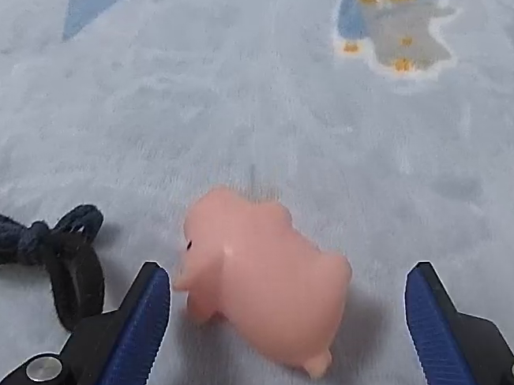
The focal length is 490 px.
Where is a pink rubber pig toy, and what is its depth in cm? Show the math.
Pixel: (251, 271)
Edge pixels: (184, 236), (342, 315)
Span in the image = √((342 - 184)² + (315 - 236)²) = 177 px
True span ≈ 4.2 cm
Distance from the camera = focal length × true span / span in the image = 490 × 4.2 / 177 = 11.6 cm
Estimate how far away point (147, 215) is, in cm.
14.9
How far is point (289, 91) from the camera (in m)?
0.178
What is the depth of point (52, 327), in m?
0.126
